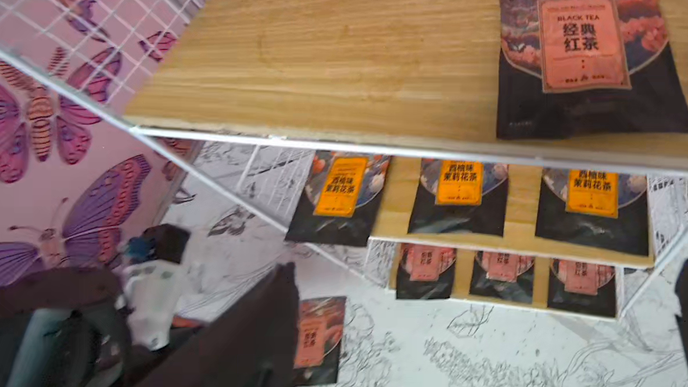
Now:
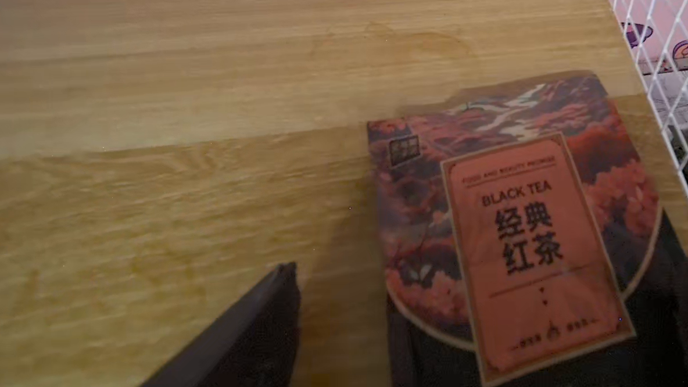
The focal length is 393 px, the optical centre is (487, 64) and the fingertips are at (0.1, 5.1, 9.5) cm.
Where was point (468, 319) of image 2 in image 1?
[540, 66]
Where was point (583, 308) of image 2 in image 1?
[603, 71]
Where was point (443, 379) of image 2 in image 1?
[522, 86]
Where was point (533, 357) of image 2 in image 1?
[571, 86]
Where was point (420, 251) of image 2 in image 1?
[520, 38]
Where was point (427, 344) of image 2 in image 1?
[517, 72]
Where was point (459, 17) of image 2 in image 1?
out of view
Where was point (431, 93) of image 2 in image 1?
out of view
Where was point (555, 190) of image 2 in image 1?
[601, 20]
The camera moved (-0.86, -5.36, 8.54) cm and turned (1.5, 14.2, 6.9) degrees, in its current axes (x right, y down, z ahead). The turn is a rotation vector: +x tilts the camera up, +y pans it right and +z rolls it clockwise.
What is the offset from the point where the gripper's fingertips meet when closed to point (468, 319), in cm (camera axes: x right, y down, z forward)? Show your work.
Match in image 1: (540, 66)
Lens distortion: small
Corrected for the turn = (540, 66) rotated by (-1.5, -14.2, -6.9) degrees = (443, 76)
Disparity in y = 76 - 319 = -243 px
Pixels from centre = 76 - 64 = 12 px
Depth = (focal length * move down - pixels from centre * move ahead) / disparity = (393 * (-5.36) - 12 * 8.54) / (-243) = (-2106.48 - 102.48) / (-243) = -2208.96 / (-243) = 9.1 cm
Right of the camera ~ -0.4 cm
Down from the camera ~ 5.5 cm
From the fingertips = (right, down, depth) - fingertips = (-0.4, 5.5, 9.1) - (0.1, 5.1, 9.5) = (-0.5, 0.4, -0.4) cm
Between the fingers? yes
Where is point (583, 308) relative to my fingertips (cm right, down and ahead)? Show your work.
Match in image 1: (603, 71)
Lens distortion: small
Corrected for the turn = (603, 71) rotated by (-1.5, -14.2, -6.9) degrees = (503, 73)
Disparity in y = 73 - 308 = -235 px
Pixels from centre = 73 - 64 = 9 px
Depth = (focal length * move down - pixels from centre * move ahead) / disparity = (393 * (-5.36) - 9 * 8.54) / (-235) = (-2106.48 - 76.86) / (-235) = -2183.34 / (-235) = 9.3 cm
Right of the camera ~ 2.3 cm
Down from the camera ~ 5.4 cm
From the fingertips = (right, down, depth) - fingertips = (2.3, 5.4, 9.3) - (0.1, 5.1, 9.5) = (2.2, 0.3, -0.2) cm
Between the fingers? maybe
